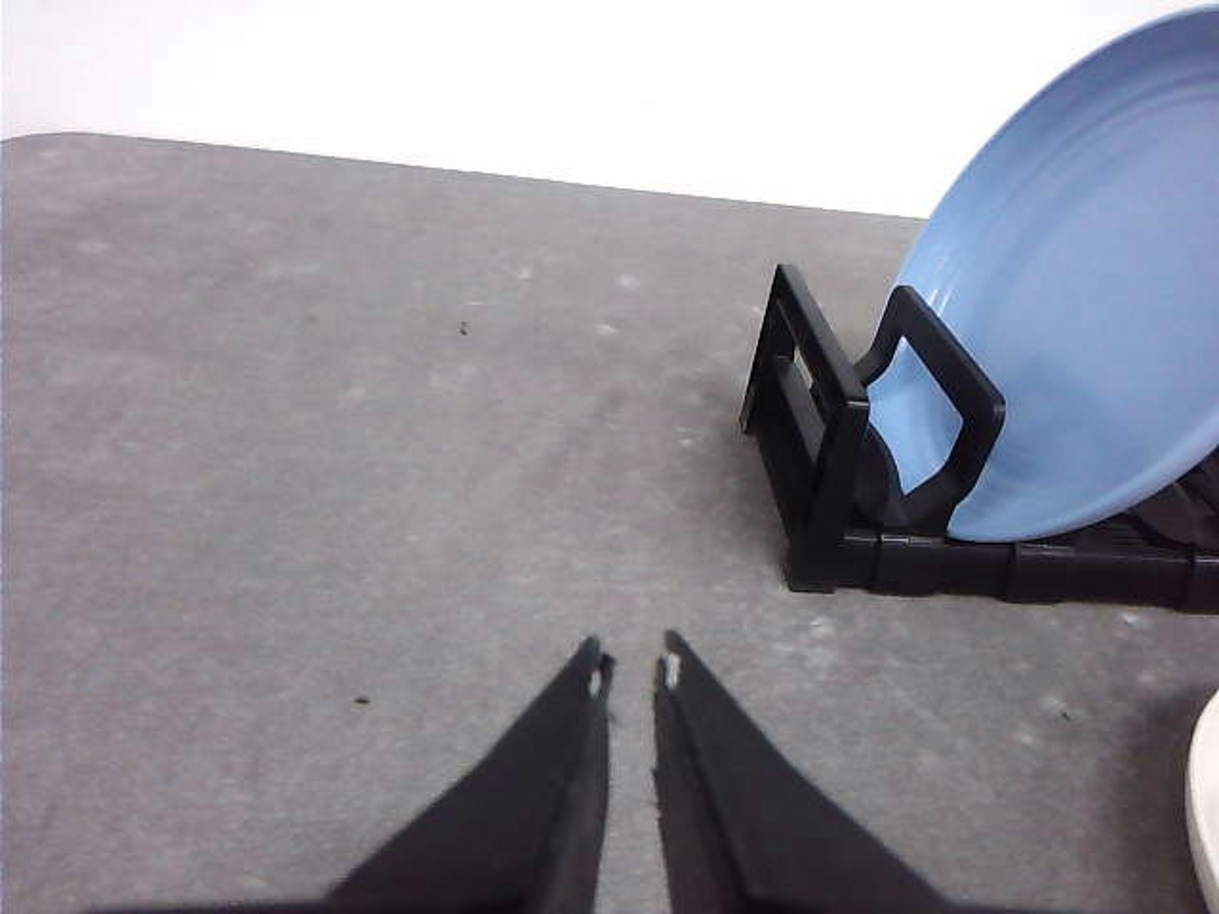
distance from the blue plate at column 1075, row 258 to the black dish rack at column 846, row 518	14 cm
